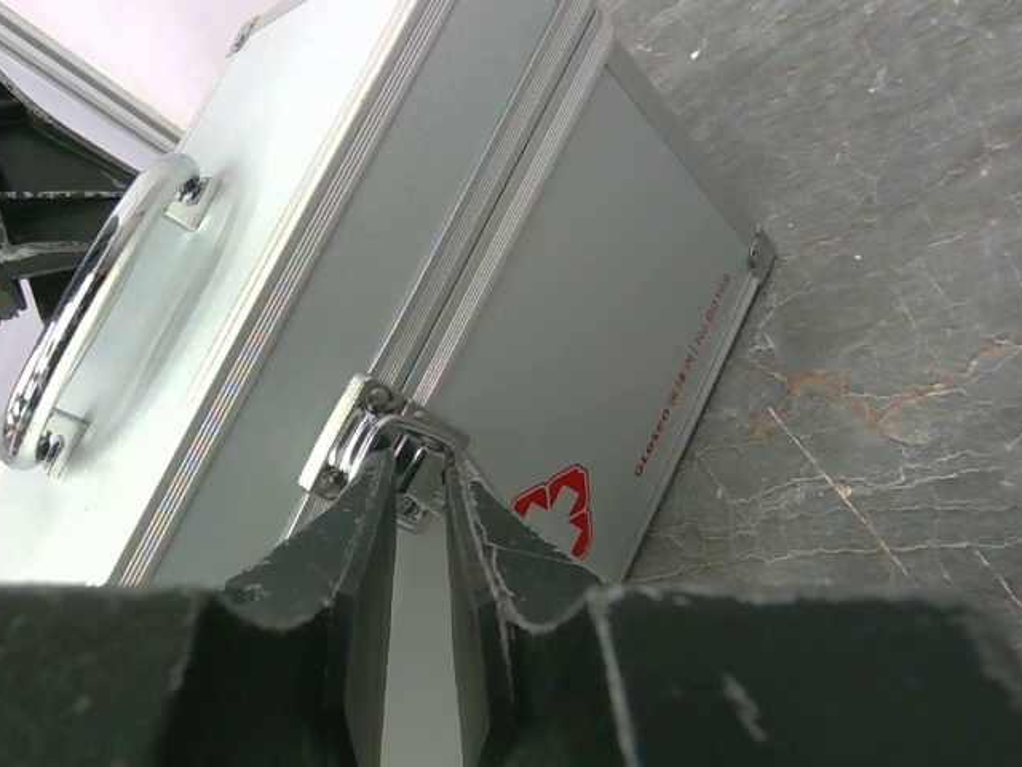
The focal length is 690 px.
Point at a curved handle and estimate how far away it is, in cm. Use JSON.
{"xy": [168, 182], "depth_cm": 17.1}
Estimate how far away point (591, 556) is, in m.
0.207
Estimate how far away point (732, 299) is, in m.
0.230
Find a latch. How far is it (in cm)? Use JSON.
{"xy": [380, 422], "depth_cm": 14.9}
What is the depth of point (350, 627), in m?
0.065
